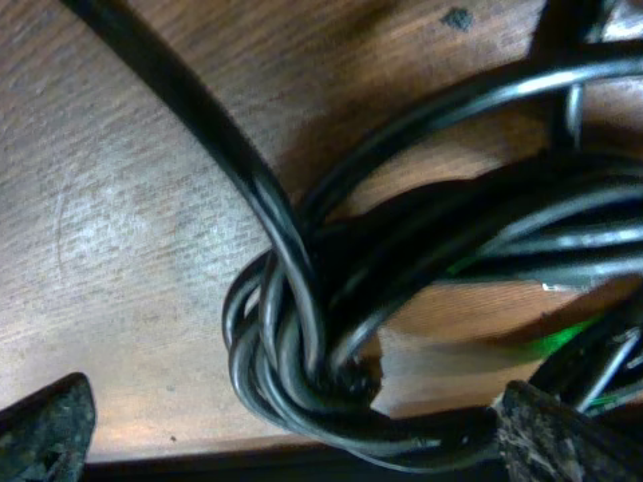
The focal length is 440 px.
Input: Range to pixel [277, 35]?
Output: 8.2 cm
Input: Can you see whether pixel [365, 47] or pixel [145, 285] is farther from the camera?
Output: pixel [145, 285]
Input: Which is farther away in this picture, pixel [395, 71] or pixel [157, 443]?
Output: pixel [157, 443]
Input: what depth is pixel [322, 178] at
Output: 9.6 cm
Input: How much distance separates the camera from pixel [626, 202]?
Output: 9.2 cm
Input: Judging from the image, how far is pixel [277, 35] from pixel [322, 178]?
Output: 3.0 cm
